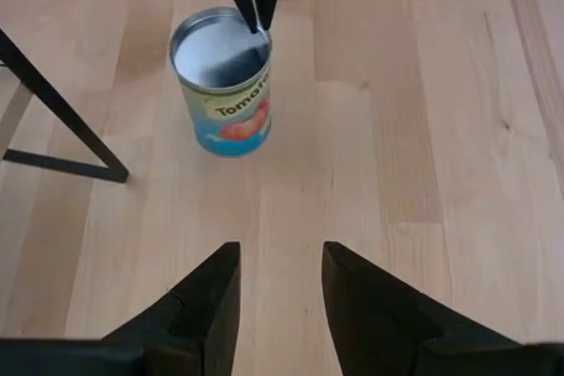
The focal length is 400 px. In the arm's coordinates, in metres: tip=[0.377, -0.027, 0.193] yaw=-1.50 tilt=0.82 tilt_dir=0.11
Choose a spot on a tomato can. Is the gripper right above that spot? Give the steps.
Tomato can: at (223, 81)
Spot straight below the gripper: (268, 339)
Error right in the picture ≈ -0.026 m
Error up in the picture ≈ 0.141 m
Picture right, in the arm's axes = (cos(yaw), sin(yaw)) = (cos(-1.50), sin(-1.50)) = (0.071, -0.997)
Picture up, in the arm's axes = (-sin(yaw), cos(yaw)) = (0.997, 0.071)
Move = error right × picture right + error up × picture up = -0.026 × (0.071, -0.997) + 0.141 × (0.997, 0.071) = (0.139, 0.036) m
New position = tip + move = (0.377, -0.027) + (0.139, 0.036) = (0.516, 0.009) m
Length of the move = √(0.139² + 0.036²) = 0.144 m
Lined up (within 0.02 m)? 0.144 ≥ 0.02, so no
